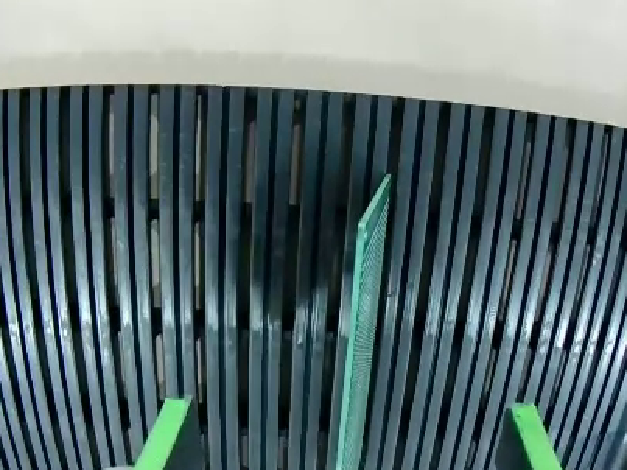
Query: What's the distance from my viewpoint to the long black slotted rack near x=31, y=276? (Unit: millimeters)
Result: 190
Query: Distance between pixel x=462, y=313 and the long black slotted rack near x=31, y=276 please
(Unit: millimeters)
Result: 161
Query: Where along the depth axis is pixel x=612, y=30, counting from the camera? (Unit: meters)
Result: 0.191
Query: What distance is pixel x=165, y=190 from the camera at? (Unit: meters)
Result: 0.181
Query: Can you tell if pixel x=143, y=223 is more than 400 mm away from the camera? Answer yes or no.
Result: No.
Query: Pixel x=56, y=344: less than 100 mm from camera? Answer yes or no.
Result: No.
